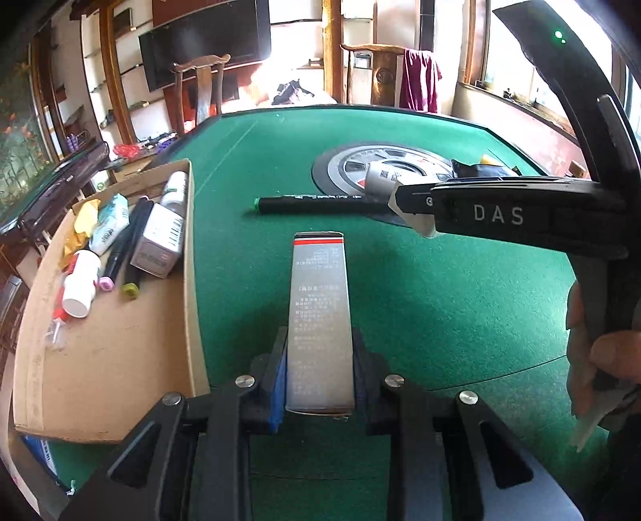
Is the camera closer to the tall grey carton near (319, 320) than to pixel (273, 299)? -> yes
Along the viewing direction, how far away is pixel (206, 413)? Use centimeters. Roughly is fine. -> It's roughly 6 cm from the lens.
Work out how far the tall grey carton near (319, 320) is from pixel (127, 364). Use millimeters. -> Estimated: 143 mm.
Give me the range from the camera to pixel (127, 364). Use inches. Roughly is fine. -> It's about 5 in away.
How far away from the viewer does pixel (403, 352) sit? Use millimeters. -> 141 mm.
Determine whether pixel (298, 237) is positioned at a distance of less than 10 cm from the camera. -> no
